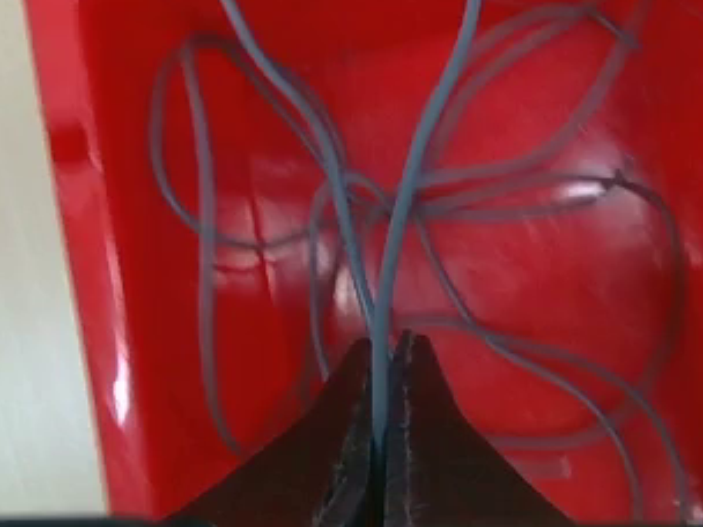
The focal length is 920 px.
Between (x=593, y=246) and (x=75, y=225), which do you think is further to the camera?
(x=593, y=246)

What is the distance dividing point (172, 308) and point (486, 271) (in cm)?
8.0

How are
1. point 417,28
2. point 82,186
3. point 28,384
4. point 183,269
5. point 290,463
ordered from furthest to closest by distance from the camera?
point 28,384, point 417,28, point 183,269, point 82,186, point 290,463

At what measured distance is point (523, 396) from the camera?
8.50 inches

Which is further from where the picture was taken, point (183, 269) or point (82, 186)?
point (183, 269)

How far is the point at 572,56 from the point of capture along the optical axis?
211mm

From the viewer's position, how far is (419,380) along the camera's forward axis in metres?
0.120

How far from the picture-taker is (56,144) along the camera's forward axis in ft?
0.514

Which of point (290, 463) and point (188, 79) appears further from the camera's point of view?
point (188, 79)

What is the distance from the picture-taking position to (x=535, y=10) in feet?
0.672

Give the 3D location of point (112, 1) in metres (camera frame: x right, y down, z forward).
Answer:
(-0.041, -0.045, 0.160)

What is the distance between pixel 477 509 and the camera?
80 millimetres

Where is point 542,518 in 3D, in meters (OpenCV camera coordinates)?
(0.016, 0.021, 0.074)

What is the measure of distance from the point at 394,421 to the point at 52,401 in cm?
16.0

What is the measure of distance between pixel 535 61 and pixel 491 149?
0.023 meters

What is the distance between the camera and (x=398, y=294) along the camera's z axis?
8.69 inches

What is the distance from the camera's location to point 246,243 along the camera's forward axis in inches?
8.36

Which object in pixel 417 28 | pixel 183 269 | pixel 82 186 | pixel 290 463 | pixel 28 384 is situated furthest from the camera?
pixel 28 384

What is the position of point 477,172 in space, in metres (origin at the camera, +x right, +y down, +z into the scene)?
(0.030, -0.022, 0.216)

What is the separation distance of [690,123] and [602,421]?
0.251 ft

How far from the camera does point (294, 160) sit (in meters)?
0.220
